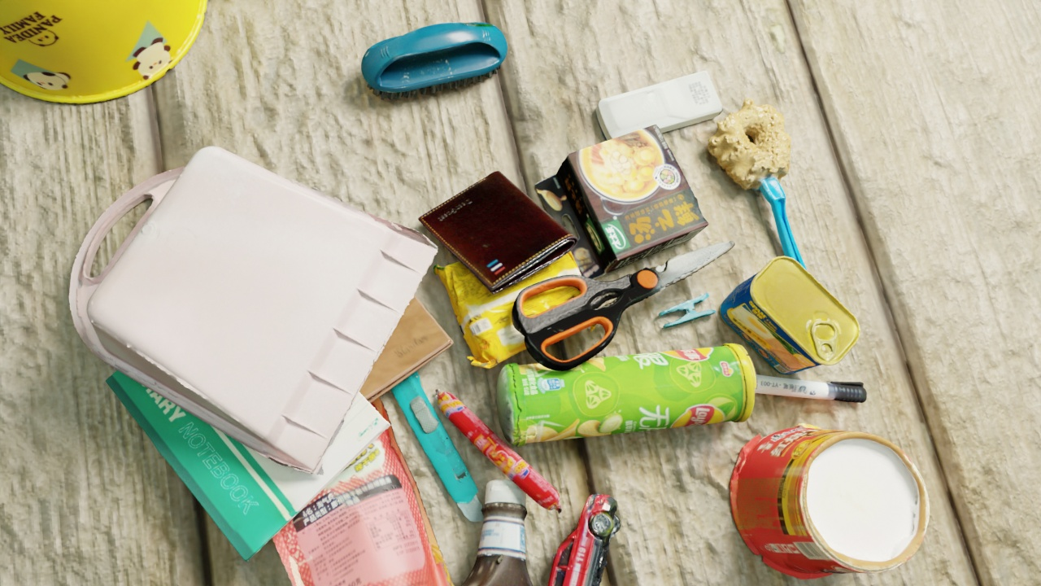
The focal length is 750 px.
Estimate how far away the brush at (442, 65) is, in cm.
71.5
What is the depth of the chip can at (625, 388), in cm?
65.5
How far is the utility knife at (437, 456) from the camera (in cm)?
65.7
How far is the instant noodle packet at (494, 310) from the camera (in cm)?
68.0
